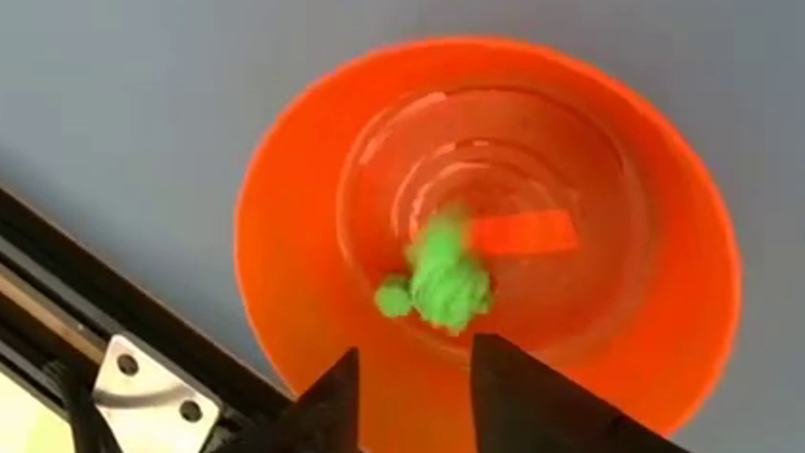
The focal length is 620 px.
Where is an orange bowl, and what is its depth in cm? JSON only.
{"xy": [683, 272], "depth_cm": 14.8}
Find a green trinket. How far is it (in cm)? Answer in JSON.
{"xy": [438, 281], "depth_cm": 18.2}
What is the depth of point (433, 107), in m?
0.17
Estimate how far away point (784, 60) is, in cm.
14.3
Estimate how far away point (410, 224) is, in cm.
19.0
